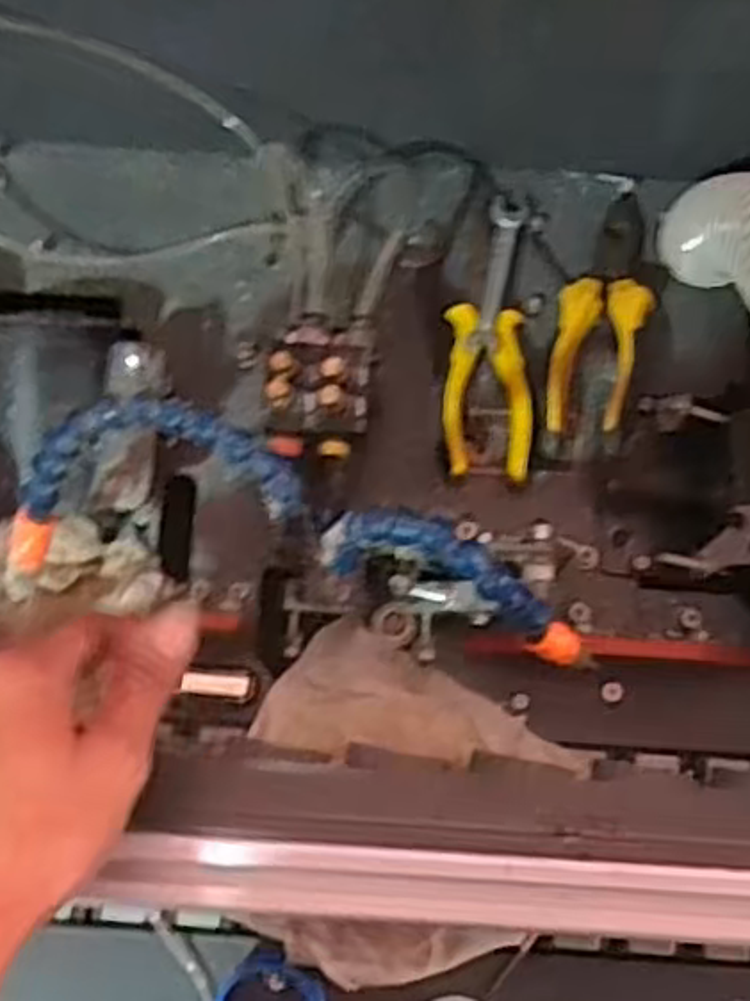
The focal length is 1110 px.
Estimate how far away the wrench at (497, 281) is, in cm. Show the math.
Edge pixels: (506, 194), (484, 347)
Physical size across the view ≈ 8.7 cm
Apparent size = √((506 − 484)² + (347 − 194)²) = 155 px
Distance from the camera = focal length × physical size / apparent size = 1110 × 8.7 / 155 = 62.3 cm
